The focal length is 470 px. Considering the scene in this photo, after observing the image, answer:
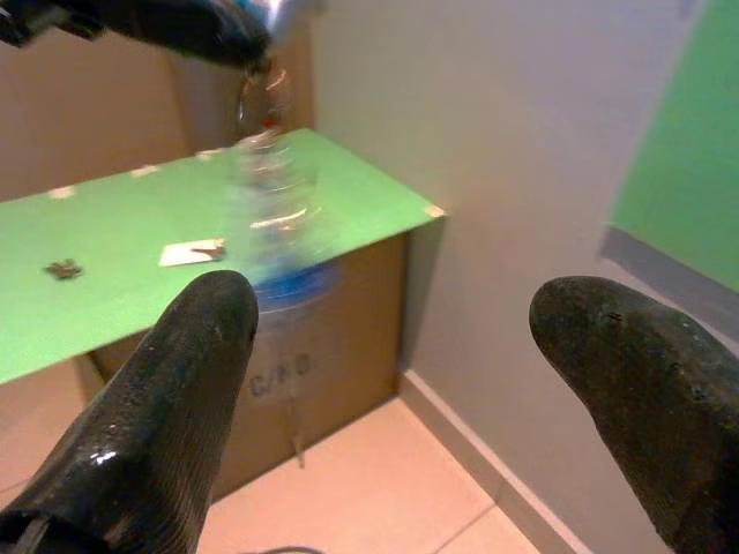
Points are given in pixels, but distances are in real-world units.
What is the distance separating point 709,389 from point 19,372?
57.1 centimetres

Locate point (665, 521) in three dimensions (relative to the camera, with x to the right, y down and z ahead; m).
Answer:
(0.044, 0.037, 0.069)

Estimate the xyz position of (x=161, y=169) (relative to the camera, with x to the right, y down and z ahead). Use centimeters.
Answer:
(-40.2, -20.1, 87.6)

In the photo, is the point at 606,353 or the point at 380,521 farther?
the point at 380,521

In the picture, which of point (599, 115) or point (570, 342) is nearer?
point (570, 342)

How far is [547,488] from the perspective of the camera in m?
0.75

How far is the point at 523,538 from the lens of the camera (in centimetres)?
82.3

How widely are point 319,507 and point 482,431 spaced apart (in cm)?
33.3

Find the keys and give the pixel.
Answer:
[271,221]

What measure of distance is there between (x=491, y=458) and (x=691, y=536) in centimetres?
85.6

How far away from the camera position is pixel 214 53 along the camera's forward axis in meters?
0.16

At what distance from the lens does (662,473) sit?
0.07m

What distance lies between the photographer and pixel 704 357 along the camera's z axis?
0.215 feet

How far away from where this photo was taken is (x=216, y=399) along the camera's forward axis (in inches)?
2.96

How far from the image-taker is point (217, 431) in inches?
2.96

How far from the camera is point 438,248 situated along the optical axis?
79.0cm

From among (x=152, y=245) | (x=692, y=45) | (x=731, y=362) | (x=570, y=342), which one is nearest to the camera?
(x=731, y=362)

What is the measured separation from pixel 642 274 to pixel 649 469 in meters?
0.48
